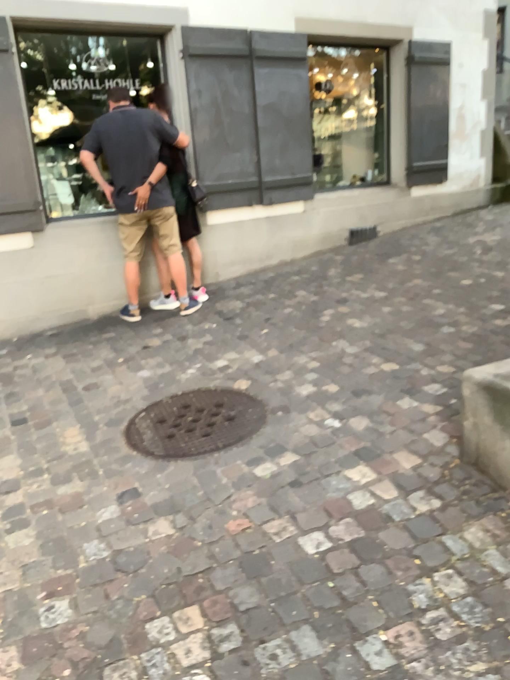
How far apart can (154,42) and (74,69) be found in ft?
2.24

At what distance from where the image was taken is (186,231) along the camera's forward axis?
4.60 meters

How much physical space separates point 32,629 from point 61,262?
320 cm

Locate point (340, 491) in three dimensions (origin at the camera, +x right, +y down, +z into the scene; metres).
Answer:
(0.32, 0.58, 2.17)

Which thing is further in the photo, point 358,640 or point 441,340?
point 441,340

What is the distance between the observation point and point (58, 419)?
9.69 feet

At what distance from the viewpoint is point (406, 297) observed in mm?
4230

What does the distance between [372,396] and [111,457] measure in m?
1.29

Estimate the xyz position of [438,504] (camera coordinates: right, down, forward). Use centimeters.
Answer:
(66, 60, 207)

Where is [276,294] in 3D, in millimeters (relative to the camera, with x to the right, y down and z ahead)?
(164, -349, 4625)

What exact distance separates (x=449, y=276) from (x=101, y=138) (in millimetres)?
2867

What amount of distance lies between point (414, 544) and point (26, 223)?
352 cm

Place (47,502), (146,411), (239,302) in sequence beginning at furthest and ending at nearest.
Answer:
(239,302) > (146,411) > (47,502)

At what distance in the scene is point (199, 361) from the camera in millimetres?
3545

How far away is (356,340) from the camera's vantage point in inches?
141

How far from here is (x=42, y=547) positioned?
2.02 m

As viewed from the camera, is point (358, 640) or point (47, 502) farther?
point (47, 502)

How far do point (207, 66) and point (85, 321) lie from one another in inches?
92.0

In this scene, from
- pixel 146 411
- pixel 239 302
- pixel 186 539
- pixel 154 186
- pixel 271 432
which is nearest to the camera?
pixel 186 539

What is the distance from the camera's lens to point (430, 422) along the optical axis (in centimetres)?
257

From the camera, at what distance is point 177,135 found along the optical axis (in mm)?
4254

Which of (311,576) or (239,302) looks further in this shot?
(239,302)

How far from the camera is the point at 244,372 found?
3.32 meters
